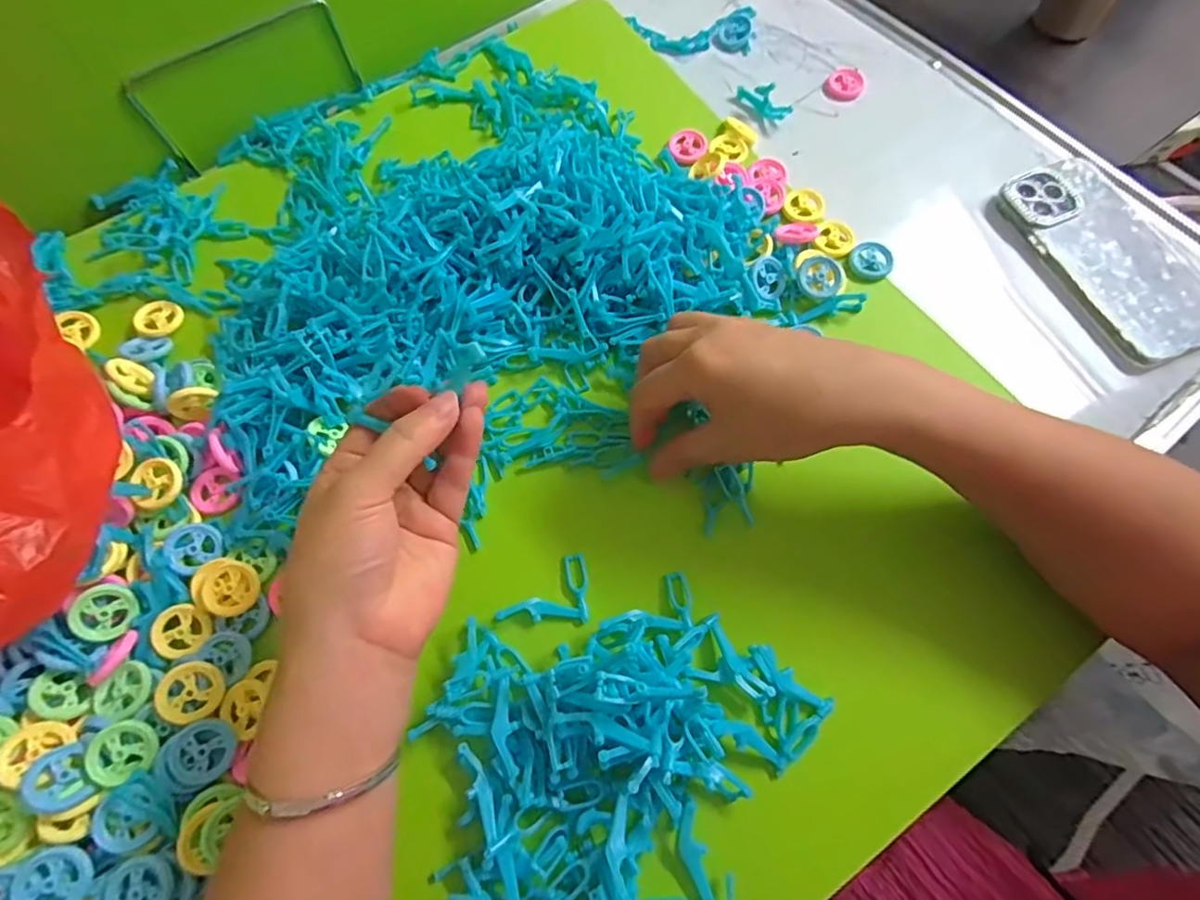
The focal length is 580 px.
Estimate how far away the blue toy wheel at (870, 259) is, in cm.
39.5
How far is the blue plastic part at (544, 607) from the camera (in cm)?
32.6
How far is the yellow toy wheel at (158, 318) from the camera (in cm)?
38.5
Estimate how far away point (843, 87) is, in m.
0.468
